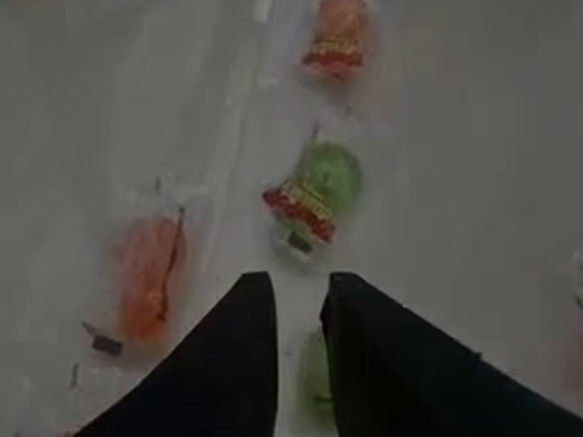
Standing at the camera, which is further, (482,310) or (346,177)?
(346,177)

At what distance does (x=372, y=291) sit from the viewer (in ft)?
0.330

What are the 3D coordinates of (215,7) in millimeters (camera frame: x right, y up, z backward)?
(-37, 102, -325)

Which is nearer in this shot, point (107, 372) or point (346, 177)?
point (107, 372)

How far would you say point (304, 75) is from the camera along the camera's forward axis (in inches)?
11.64

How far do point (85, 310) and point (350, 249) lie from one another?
9.1cm

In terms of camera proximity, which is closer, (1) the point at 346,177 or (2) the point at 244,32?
(1) the point at 346,177

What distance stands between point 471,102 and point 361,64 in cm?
4.9

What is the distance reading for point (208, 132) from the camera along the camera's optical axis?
27.3 centimetres

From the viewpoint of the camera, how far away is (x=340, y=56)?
29.4cm

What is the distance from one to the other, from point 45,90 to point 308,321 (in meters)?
0.156

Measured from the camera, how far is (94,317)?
220mm

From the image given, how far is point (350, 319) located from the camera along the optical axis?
3.51 inches

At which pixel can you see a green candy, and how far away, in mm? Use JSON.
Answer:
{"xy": [321, 189], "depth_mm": 242}

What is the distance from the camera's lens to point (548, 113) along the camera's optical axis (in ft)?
0.929

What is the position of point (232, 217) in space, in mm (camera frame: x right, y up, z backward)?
(-22, 1, -247)

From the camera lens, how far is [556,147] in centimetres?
27.2

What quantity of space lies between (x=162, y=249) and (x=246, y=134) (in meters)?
0.068
